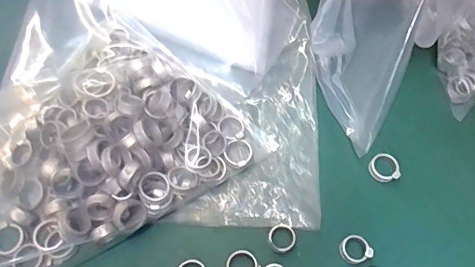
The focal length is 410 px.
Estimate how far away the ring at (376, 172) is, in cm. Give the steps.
Opposite edges: (367, 167), (400, 167)
Actual size ≈ 2.9 cm
Size in pixels = 400 - 367 = 33 px
Distance from the camera = focal length * actual size / size in pixels = 410 * 2.9 / 33 = 36.0 cm
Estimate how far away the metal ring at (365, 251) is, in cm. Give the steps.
Opposite edges: (338, 250), (374, 250)
Actual size ≈ 2.9 cm
Size in pixels = 374 - 338 = 36 px
Distance from the camera = focal length * actual size / size in pixels = 410 * 2.9 / 36 = 33.0 cm
